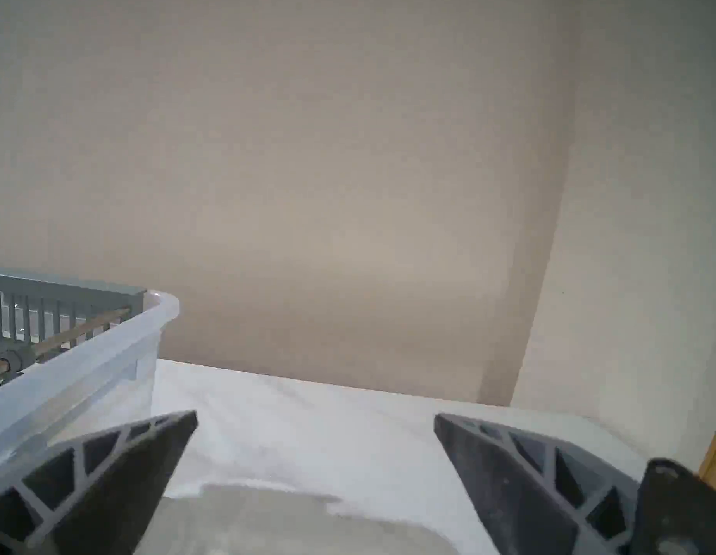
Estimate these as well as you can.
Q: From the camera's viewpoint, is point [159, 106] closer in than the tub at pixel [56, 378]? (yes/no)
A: no
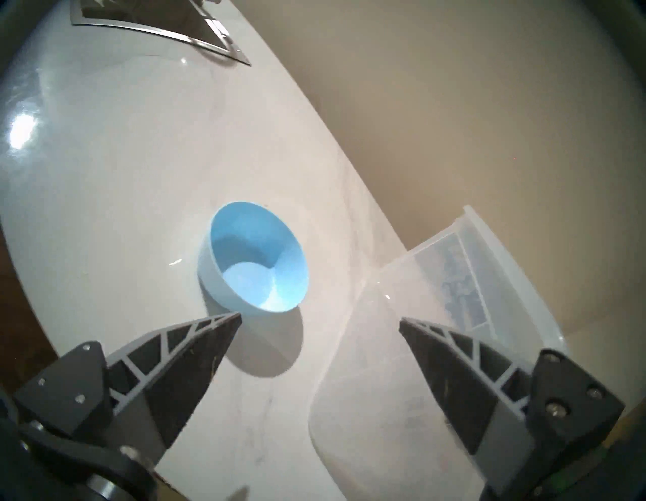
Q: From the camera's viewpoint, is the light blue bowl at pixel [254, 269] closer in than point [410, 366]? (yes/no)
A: no
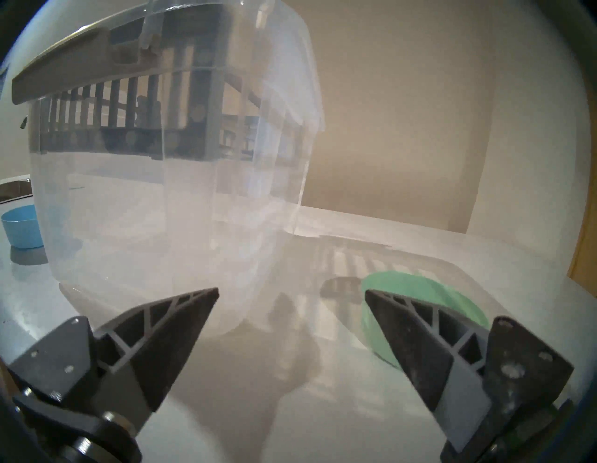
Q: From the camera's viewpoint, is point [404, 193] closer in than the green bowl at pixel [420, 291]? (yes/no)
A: no
